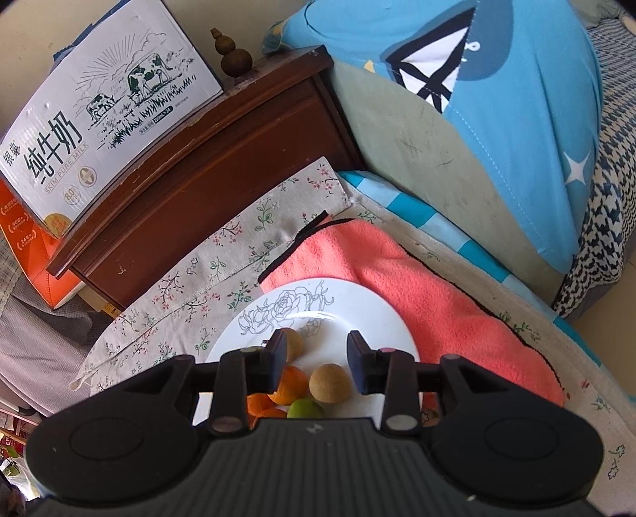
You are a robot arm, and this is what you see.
| depth of the spot at [200, 57] | 11.4 in. |
| depth of the spot at [246, 340] | 10.5 in. |
| depth of the spot at [148, 329] | 15.1 in. |
| depth of the spot at [445, 96] | 6.3 in. |
| depth of the spot at [74, 247] | 12.1 in. |
